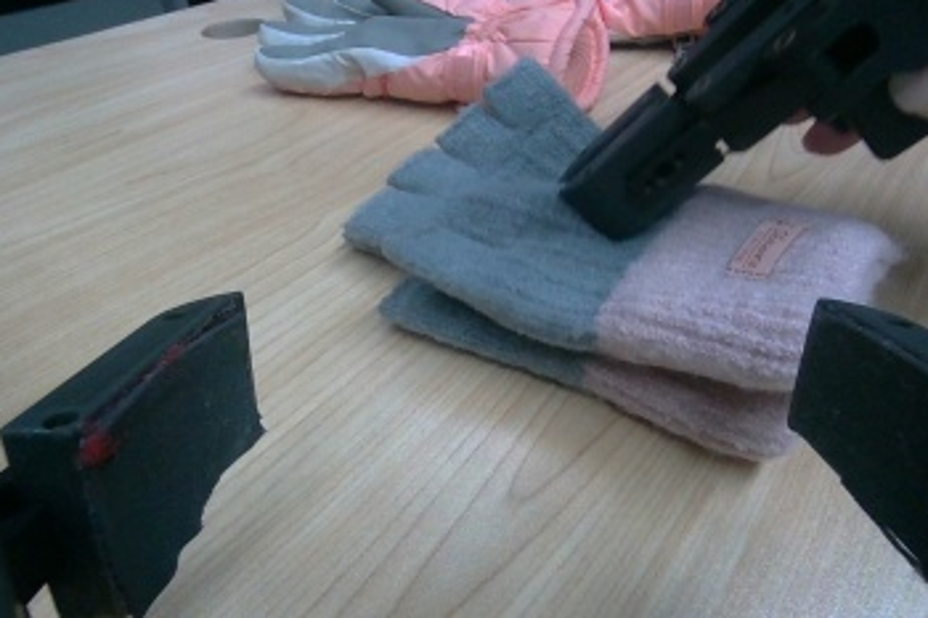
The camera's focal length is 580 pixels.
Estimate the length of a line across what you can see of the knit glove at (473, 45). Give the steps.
Actual span: about 19.4 cm
Edges: (263, 45), (605, 45)
Span in the image = 605 - 263 = 342 px
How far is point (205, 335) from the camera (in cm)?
7.9
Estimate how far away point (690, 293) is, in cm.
14.4
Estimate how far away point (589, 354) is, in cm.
15.8
